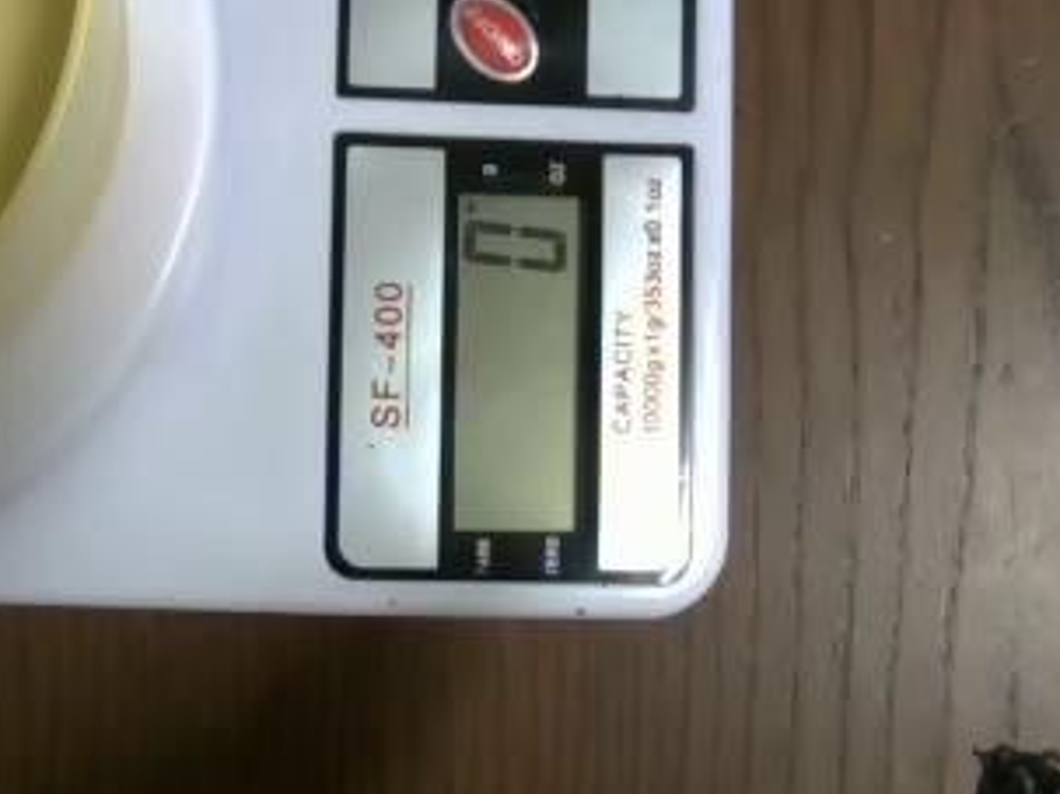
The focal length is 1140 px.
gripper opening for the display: 1.8 cm
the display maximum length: 5.1 cm
